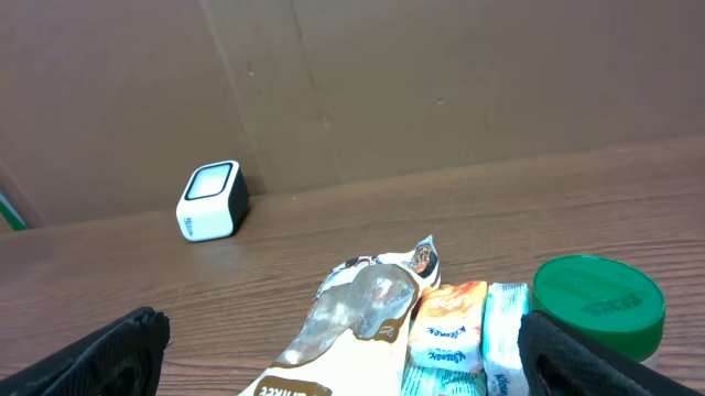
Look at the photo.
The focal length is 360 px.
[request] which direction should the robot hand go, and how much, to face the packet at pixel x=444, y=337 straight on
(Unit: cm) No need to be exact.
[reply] 6 cm right and 12 cm down.
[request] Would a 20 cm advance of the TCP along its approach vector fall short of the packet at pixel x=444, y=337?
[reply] No.
